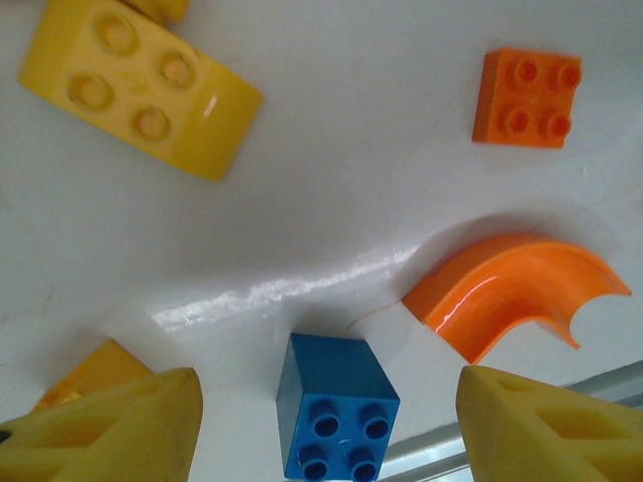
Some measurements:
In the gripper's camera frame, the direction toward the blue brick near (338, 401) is down.
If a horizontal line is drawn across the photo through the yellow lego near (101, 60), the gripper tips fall below it.
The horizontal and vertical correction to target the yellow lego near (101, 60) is 2.3 in left and 2.8 in up.
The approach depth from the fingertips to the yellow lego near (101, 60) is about 1.6 in.
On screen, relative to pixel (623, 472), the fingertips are higher.
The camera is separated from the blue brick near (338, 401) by 4.7 in.
